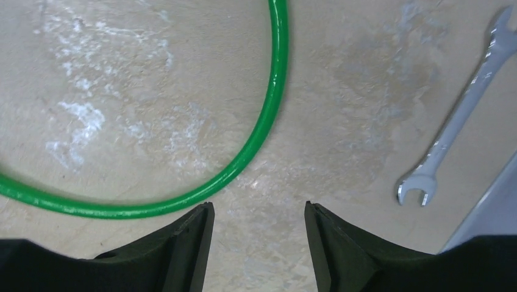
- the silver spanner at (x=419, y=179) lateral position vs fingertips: 14.0 centimeters to the right
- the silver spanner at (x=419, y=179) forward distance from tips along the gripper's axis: 6.7 centimeters
